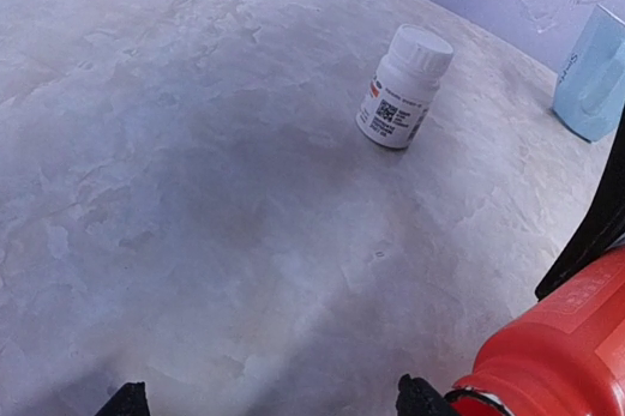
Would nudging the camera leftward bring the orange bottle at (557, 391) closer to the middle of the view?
no
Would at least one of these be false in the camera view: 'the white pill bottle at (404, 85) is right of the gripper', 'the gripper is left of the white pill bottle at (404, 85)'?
no
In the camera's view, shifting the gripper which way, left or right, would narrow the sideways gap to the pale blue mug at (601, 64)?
right
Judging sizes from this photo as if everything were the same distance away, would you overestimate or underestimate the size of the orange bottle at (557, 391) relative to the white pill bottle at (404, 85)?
overestimate
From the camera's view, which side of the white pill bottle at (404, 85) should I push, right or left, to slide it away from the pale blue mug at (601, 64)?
right
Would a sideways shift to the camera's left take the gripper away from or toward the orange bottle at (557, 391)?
away from
